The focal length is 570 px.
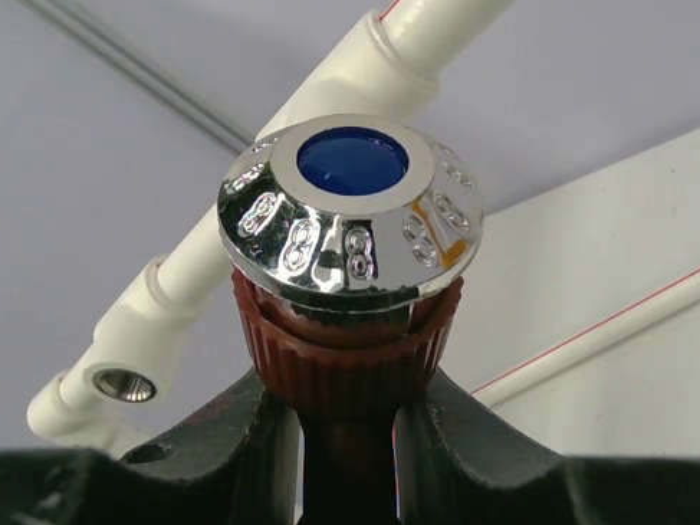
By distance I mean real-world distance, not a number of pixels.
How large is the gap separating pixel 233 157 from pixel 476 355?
468 millimetres

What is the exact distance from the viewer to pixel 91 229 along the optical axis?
0.718 meters

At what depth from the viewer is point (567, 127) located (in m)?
0.655

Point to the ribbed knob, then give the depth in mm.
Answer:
(345, 423), 98 mm

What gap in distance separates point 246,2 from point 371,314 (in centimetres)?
67.0

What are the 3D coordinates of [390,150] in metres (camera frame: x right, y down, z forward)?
(0.007, -0.018, 0.091)

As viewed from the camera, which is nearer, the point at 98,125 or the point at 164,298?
the point at 164,298

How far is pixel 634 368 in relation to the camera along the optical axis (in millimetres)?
487

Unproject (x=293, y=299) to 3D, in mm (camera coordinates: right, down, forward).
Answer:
(-8, 5, 78)

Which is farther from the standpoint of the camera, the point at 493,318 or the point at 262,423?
the point at 493,318

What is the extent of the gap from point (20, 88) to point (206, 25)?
245 mm

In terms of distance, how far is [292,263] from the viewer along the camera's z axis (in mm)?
78

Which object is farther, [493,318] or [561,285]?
[493,318]

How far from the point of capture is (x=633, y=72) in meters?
0.572

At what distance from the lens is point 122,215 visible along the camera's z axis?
2.443 feet

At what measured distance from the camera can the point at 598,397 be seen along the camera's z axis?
1.643ft

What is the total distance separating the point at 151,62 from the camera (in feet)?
2.575

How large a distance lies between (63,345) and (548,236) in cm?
59.3
